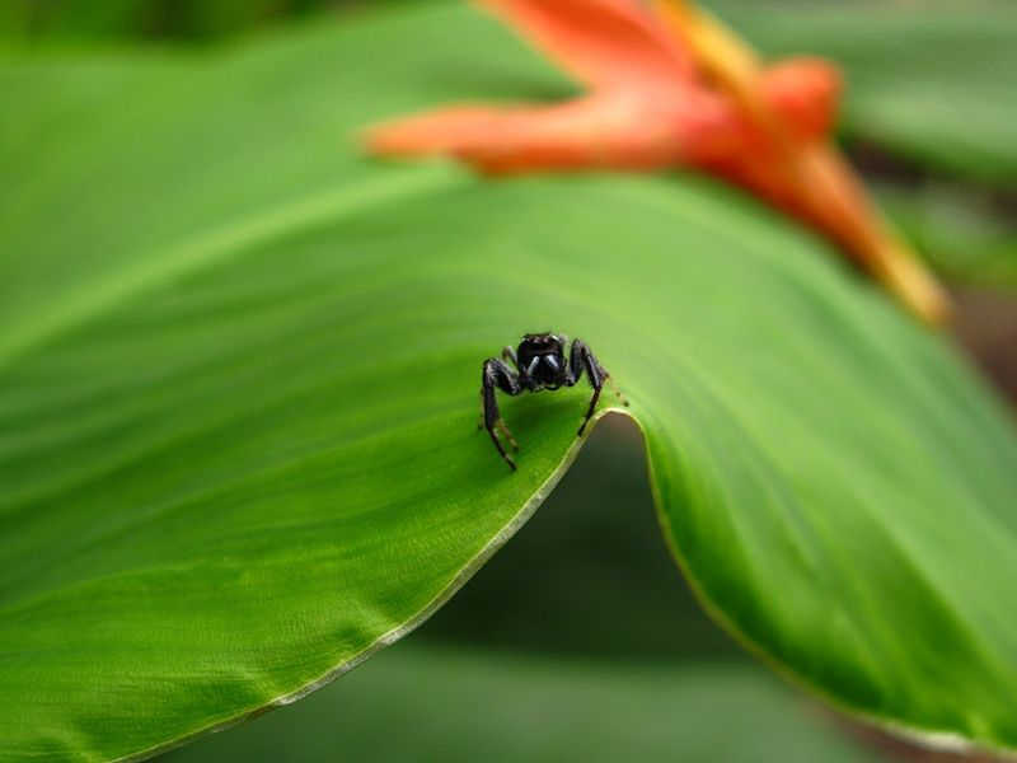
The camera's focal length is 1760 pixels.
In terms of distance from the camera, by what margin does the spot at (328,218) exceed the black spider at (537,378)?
About 62 mm.
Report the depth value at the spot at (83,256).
The depth is 203 mm.
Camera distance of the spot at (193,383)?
About 175 mm from the camera.
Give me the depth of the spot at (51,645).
141 mm from the camera.
